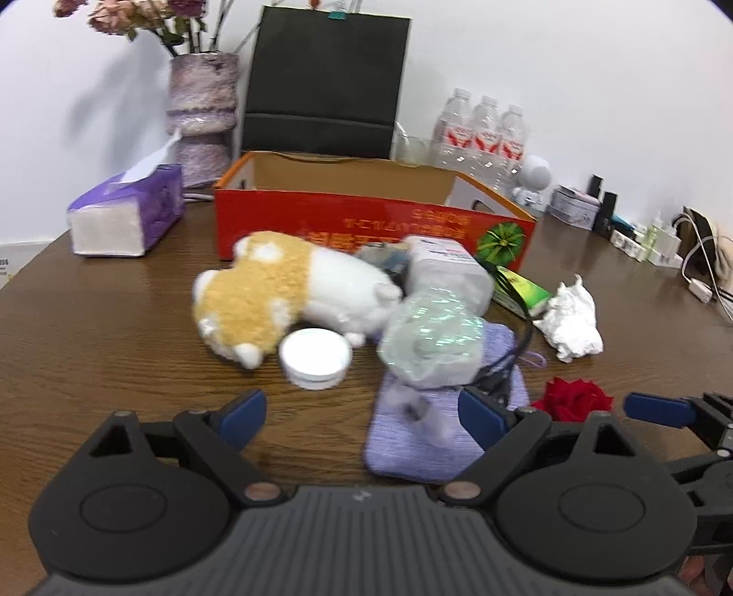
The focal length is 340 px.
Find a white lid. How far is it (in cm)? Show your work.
Location: (316, 358)
Endpoints: (279, 359), (351, 359)
Apparent span = 351 − 279 = 72 px
Real span ≈ 4.3 cm
Depth = focal length × real span ÷ apparent span = 340 × 4.3 ÷ 72 = 20.3 cm
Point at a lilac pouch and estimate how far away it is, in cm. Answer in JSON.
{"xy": [422, 440], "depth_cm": 17.1}
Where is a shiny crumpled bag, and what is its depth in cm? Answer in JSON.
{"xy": [431, 344], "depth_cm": 17.9}
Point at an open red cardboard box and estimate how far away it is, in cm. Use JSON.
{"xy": [367, 229], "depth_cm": 32.3}
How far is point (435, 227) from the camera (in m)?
0.332
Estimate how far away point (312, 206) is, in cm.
29.9
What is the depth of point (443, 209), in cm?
32.1
